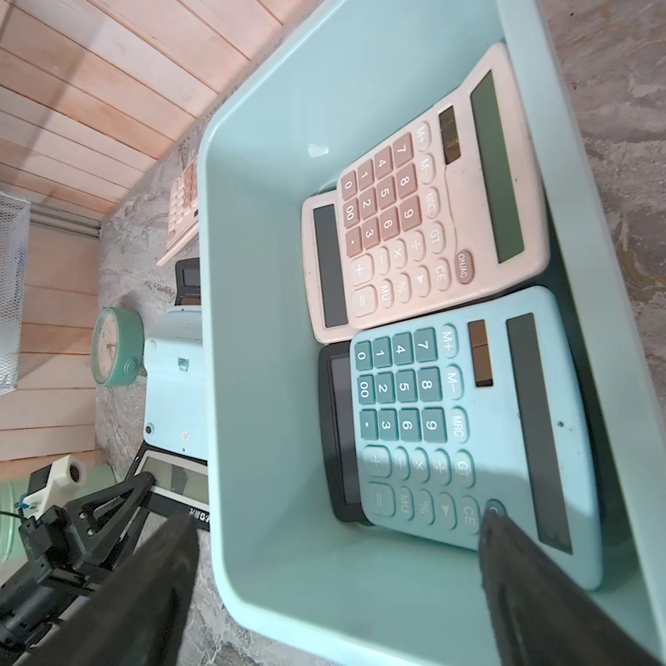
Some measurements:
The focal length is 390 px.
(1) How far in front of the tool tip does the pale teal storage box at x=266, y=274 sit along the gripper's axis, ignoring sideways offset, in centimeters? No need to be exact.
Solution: 21 cm
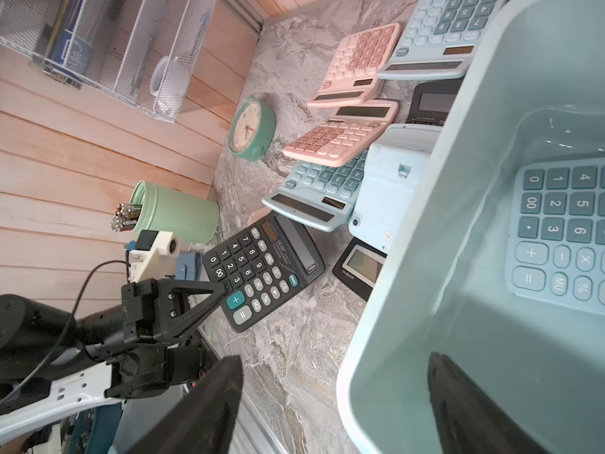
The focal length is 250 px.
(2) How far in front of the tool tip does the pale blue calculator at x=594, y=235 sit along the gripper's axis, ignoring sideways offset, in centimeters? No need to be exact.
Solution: 11 cm
